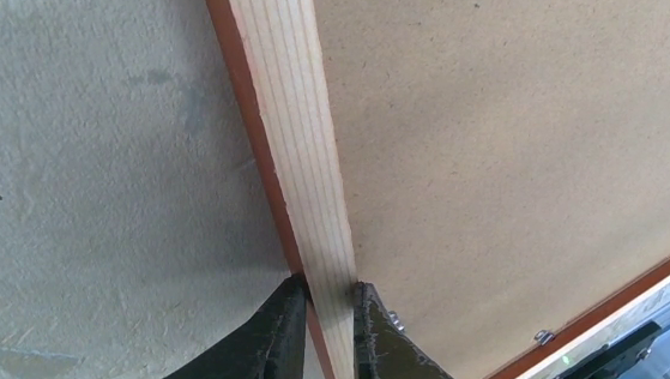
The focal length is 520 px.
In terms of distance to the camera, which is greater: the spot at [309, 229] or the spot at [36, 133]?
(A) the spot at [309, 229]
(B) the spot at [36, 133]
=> A
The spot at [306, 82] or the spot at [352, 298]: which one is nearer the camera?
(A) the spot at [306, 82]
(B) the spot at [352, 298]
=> A
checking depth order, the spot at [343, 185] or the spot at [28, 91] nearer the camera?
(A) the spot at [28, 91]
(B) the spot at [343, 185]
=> A
